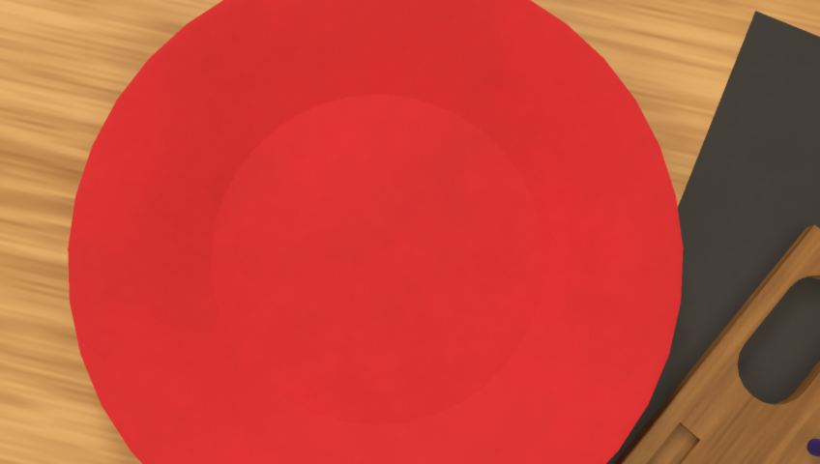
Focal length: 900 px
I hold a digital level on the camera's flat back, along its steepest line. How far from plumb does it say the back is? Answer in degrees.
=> 81 deg
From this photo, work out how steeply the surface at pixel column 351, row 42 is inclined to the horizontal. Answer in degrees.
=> 26 deg
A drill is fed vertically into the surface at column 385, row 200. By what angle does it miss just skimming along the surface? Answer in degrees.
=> 90 deg
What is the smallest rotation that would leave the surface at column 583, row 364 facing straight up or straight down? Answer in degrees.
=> 25 deg
